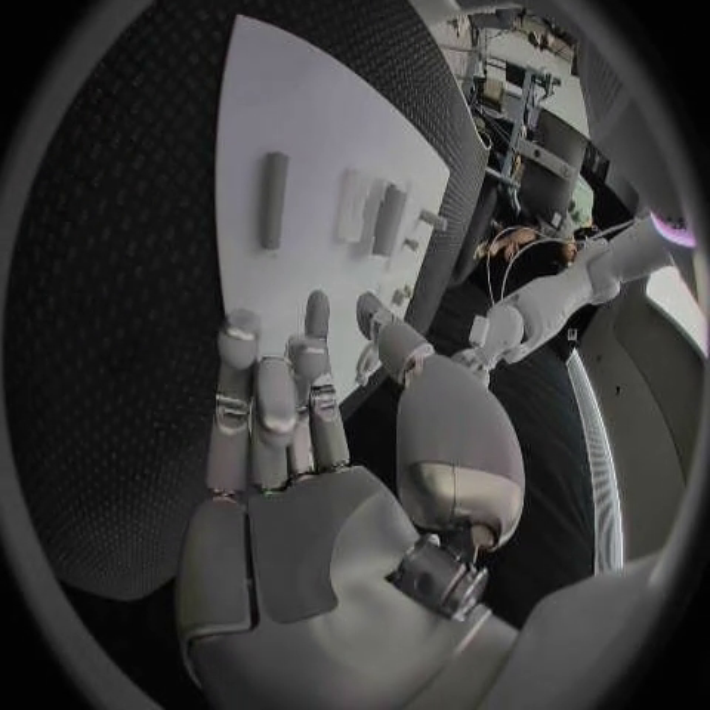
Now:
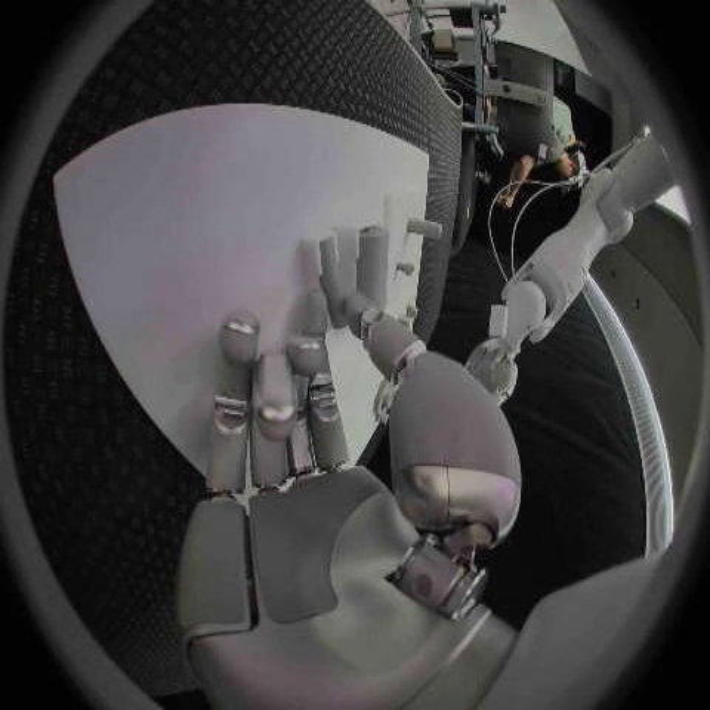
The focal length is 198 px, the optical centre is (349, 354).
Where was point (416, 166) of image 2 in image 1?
[437, 173]
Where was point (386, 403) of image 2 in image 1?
[370, 364]
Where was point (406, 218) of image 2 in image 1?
[420, 208]
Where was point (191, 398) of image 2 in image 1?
[245, 214]
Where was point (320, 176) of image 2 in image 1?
[371, 135]
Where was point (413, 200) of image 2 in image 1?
[429, 199]
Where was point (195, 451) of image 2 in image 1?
[226, 263]
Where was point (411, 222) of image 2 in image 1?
[424, 212]
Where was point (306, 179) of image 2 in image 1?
[363, 132]
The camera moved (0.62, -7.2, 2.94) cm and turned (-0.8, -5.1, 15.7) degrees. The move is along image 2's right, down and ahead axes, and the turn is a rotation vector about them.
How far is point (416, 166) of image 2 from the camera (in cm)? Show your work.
In image 1: (437, 173)
Lens distortion: too large to triangulate
Depth: about 21.4 cm
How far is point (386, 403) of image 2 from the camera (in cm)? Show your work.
In image 1: (370, 364)
Lens distortion: too large to triangulate
Depth: about 33.1 cm
